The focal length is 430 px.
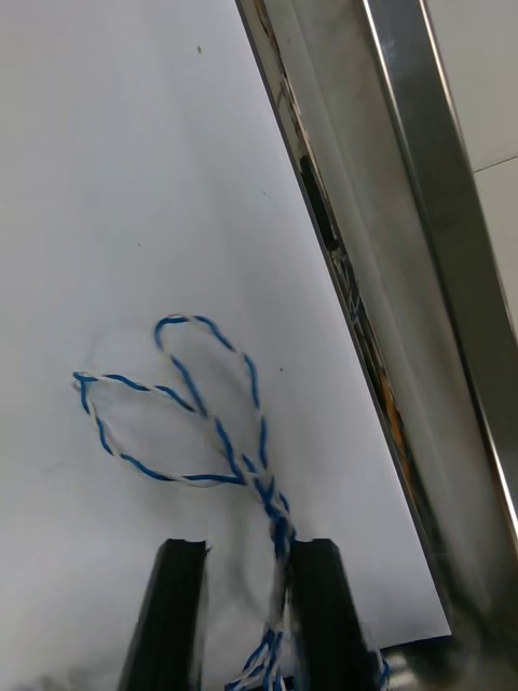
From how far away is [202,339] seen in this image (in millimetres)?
113

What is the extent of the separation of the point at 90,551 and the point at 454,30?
0.553ft

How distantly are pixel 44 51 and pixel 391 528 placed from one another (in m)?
0.154

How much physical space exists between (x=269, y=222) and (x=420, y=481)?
83mm

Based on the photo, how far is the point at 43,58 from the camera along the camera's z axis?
0.326 feet

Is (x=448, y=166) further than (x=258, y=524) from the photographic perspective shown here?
No

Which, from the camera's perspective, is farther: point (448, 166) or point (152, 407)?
point (152, 407)

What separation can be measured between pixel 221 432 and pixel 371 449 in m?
0.042

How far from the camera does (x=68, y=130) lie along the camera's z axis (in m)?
0.102

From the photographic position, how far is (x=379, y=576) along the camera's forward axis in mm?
126

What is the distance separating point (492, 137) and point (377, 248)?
4.5 cm

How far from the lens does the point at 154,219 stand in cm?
10.7

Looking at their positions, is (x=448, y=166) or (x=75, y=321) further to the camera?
(x=75, y=321)

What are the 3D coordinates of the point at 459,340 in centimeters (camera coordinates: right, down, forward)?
(4.3, -0.1, 8.6)

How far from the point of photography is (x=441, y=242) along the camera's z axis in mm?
83

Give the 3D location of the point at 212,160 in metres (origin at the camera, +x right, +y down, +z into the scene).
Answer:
(-0.009, -0.046, 0.105)

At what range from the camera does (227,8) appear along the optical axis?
0.324 ft

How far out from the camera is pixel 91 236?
107mm

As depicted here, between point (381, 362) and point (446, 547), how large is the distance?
5.7cm

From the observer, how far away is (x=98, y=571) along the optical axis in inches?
4.86

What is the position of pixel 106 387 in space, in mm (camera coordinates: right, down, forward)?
(-38, 11, 114)
